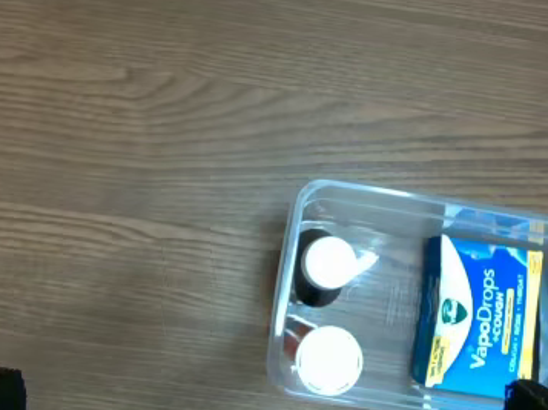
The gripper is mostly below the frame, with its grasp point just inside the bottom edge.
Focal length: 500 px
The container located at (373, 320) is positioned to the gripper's right.
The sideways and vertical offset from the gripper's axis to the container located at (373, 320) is 9.0 cm right and 17.3 cm down.
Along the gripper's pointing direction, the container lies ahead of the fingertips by 25.0 cm.
